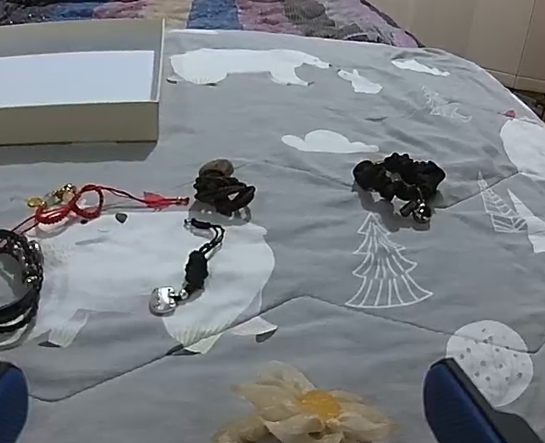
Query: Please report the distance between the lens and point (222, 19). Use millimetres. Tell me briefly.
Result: Close to 1372 mm.
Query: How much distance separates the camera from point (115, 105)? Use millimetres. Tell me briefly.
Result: About 337 mm from the camera.
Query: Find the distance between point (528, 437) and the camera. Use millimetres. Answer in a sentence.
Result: Point (528, 437) sits about 81 mm away.
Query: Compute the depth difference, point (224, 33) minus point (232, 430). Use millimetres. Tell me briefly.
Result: About 418 mm further away.
